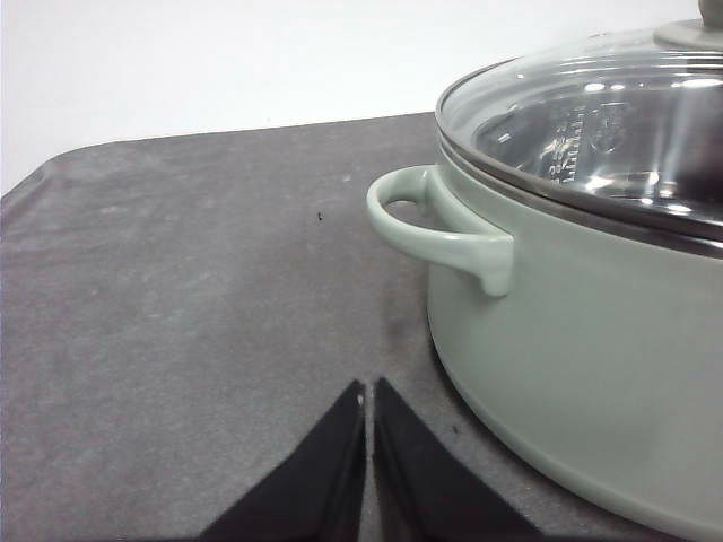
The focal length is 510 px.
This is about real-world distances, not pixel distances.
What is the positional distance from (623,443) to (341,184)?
40.2cm

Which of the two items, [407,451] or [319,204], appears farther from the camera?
[319,204]

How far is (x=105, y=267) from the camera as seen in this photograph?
1.376 feet

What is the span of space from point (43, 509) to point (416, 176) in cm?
23.1

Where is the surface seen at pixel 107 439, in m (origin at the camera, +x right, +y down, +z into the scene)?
(-0.141, 0.089, 0.271)

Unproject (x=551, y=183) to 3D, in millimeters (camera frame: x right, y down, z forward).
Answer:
(53, -26, 156)

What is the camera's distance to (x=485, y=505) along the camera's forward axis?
0.07 metres

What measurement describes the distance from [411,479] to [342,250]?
34.1 cm

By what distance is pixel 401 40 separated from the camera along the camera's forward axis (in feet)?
2.17

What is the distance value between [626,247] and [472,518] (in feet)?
0.33

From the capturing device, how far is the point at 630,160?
32.9 cm

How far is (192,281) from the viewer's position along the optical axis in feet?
1.29

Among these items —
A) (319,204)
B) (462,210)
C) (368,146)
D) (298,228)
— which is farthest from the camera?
(368,146)

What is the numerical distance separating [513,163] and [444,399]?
139 mm

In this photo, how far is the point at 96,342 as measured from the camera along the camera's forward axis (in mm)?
339

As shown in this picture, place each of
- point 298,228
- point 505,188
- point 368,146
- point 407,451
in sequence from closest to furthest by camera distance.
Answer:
point 407,451 < point 505,188 < point 298,228 < point 368,146

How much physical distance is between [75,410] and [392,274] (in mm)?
217

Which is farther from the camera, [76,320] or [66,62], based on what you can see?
[66,62]

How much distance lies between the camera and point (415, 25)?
0.65 metres

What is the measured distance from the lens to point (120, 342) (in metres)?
0.34

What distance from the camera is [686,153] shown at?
12.75 inches

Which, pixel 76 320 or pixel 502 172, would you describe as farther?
pixel 76 320

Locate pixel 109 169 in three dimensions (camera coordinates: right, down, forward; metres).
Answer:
(-0.320, -0.120, 0.619)
